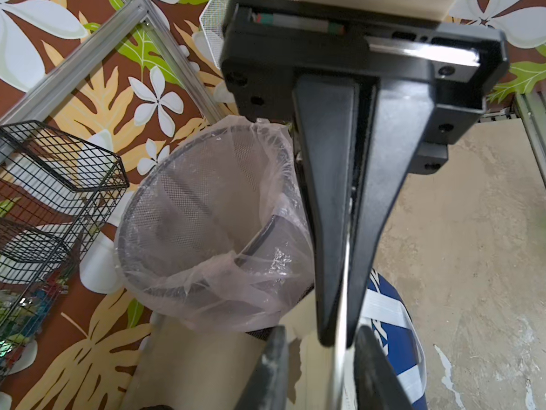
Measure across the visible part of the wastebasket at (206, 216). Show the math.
Physical span ~ 25.7 cm
Endpoints: (191, 138), (229, 330)
Span in pixels = sqrt((229 - 191)**2 + (330 - 138)**2) = 196 px
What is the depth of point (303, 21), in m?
0.10
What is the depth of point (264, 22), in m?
0.10
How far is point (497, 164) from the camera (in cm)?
59.8
